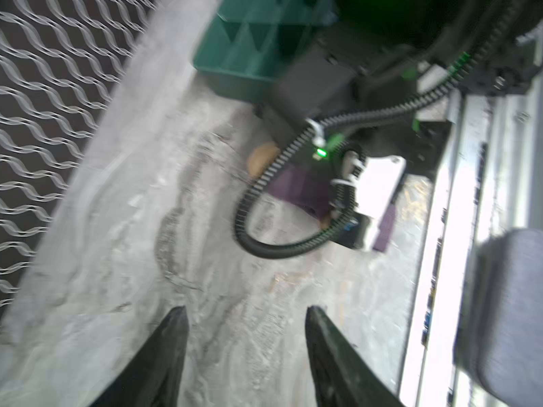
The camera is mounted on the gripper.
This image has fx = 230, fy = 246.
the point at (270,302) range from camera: 0.337 m
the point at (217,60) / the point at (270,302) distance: 0.424 m
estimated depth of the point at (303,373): 0.307 m
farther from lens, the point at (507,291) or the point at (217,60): The point at (217,60)
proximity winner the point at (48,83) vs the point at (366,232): The point at (366,232)
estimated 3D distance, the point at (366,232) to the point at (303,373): 0.202 m
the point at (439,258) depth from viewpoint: 0.308 m
